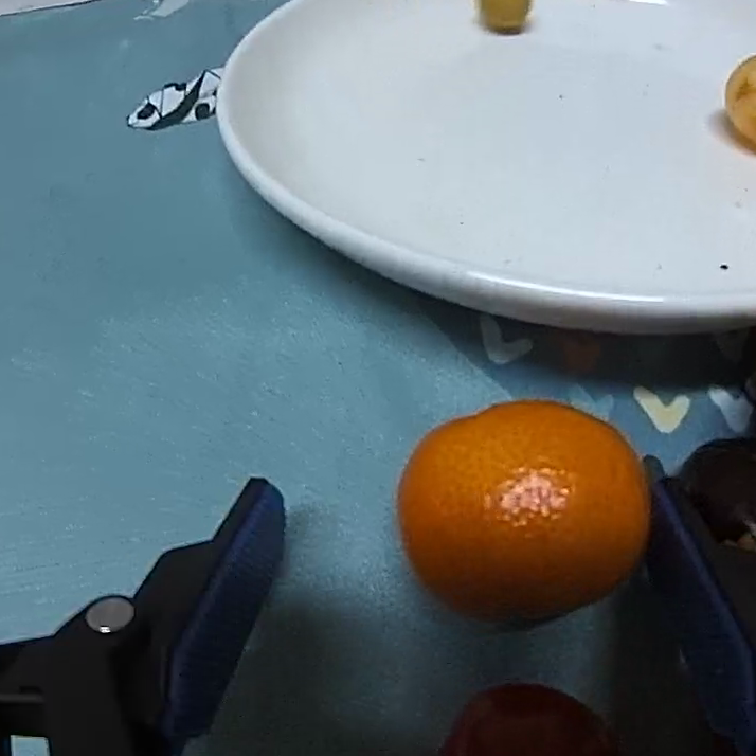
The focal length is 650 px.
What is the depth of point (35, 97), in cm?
25.5
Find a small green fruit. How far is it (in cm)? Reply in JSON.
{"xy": [504, 4], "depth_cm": 26.8}
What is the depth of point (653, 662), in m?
0.114
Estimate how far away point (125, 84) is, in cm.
25.5
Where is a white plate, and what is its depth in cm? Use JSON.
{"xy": [416, 177], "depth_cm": 20.4}
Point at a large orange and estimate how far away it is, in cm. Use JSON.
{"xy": [523, 510], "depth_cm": 9.9}
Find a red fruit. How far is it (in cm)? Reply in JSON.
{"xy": [528, 749], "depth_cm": 9.0}
